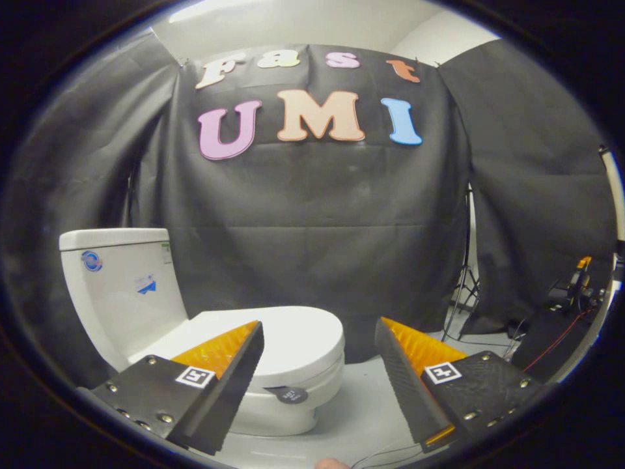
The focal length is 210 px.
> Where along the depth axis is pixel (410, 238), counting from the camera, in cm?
Looks like 79.5 centimeters.
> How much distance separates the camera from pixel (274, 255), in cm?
Maybe 77.5 centimeters.
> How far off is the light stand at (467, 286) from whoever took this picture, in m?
Its depth is about 0.961 meters.
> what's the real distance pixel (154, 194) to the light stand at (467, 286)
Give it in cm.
About 162.4 centimeters, straight-line.
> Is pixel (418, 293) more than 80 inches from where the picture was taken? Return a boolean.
False
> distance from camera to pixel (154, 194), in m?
I'd say 0.654 meters.
